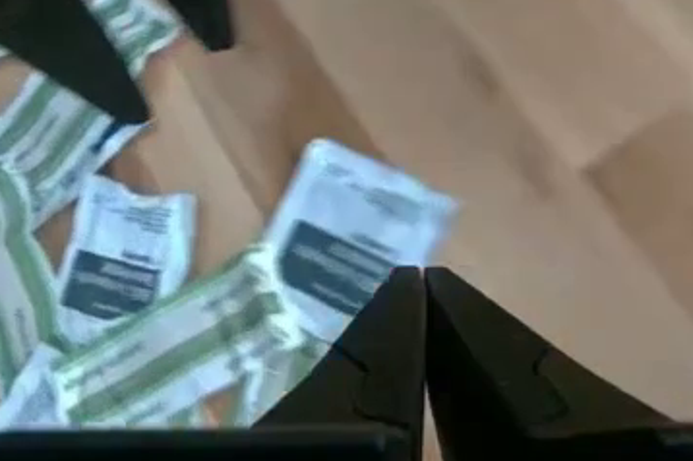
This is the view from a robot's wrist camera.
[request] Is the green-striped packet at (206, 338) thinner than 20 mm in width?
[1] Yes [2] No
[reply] [2]
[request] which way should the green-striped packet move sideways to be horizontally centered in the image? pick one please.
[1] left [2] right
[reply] [2]
